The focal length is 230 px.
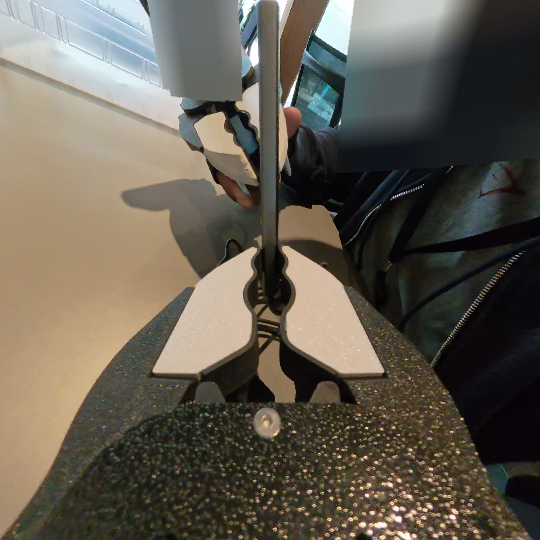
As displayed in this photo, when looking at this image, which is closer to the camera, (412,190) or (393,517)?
(393,517)

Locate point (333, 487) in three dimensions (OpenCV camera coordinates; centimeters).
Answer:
(1.1, 3.9, 4.0)

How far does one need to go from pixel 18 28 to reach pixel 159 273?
14.74 inches

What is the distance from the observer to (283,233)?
13.30 inches

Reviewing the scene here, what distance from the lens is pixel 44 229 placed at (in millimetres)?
185

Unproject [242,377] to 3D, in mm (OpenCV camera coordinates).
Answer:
(-9, 35, 74)

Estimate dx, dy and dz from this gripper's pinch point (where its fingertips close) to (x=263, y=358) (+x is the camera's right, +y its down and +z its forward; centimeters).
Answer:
(-0.5, 8.9, 5.5)

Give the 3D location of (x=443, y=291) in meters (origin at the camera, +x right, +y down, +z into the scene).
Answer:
(0.168, 0.021, 0.219)

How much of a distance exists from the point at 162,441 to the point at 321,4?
6.276 feet

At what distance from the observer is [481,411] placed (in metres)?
0.206

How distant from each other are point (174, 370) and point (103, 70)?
45.1cm

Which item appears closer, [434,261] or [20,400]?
[20,400]

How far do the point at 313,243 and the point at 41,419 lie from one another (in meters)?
0.326

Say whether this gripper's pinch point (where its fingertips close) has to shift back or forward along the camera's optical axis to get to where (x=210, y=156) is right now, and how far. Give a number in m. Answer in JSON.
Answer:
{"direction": "forward", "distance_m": 0.025}

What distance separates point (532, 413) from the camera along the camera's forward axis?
185 mm

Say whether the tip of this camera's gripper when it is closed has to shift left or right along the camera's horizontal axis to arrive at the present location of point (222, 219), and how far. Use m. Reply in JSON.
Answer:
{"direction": "left", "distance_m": 0.061}

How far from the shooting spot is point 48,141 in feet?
0.807

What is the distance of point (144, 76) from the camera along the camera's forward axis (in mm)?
327

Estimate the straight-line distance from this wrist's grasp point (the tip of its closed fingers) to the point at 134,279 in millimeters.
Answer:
126

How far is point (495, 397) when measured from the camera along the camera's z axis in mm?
197

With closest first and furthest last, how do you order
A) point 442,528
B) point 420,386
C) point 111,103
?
point 442,528
point 420,386
point 111,103

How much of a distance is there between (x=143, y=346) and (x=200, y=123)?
0.622 feet

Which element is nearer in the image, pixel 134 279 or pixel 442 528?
pixel 442 528

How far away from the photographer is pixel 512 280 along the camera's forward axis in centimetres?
19.3

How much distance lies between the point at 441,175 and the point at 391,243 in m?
0.097

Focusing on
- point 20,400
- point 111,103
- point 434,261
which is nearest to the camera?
point 20,400

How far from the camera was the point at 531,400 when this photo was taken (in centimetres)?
18.3
